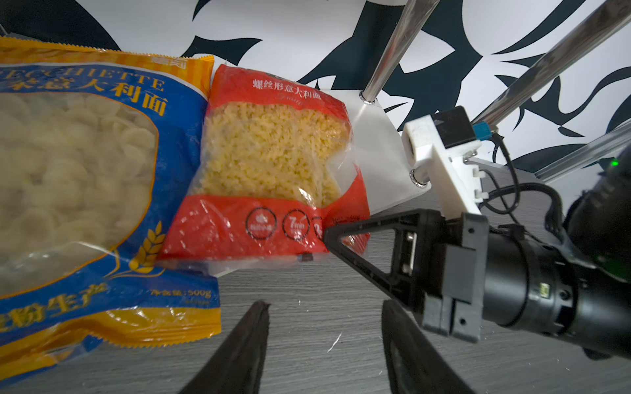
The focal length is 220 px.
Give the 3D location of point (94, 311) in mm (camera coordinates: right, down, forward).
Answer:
(-119, 60, 115)

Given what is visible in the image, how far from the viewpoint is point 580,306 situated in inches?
4.87

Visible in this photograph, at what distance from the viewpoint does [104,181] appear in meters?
0.14

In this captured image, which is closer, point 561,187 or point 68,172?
point 68,172

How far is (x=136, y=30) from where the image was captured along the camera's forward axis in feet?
0.99

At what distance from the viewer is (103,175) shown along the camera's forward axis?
13.9 cm

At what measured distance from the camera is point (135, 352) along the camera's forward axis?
18.7 centimetres

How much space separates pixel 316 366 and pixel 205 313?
0.15 meters

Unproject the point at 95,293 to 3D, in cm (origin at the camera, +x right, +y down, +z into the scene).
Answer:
(-11.8, 5.1, 11.4)

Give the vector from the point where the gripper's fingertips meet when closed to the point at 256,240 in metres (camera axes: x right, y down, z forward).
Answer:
(-0.047, -0.015, 0.066)

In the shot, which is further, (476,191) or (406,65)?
(406,65)

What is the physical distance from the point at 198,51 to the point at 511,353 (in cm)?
62.8

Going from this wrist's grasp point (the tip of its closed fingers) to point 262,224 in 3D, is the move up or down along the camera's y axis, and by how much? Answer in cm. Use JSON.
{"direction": "up", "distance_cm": 2.6}

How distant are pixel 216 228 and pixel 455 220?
15.5cm

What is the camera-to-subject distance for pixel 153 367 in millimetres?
187

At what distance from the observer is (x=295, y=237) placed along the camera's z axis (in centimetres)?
17.4

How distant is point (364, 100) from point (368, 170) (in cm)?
14.2

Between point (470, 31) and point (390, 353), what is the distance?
1.478 feet

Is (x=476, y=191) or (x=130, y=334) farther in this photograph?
(x=476, y=191)

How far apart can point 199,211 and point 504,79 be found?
1.823ft

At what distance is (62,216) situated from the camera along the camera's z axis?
0.393 ft

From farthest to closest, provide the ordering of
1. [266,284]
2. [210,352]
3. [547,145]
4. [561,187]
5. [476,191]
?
[561,187], [547,145], [266,284], [210,352], [476,191]

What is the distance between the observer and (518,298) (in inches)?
5.14

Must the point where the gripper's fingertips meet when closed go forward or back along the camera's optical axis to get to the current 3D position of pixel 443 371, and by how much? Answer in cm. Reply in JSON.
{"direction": "back", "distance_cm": 3.7}

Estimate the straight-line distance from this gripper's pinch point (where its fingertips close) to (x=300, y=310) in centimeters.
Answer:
17.4

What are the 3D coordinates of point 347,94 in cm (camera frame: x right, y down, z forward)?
(4.6, -15.5, 38.1)

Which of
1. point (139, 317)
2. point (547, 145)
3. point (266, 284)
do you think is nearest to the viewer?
point (139, 317)
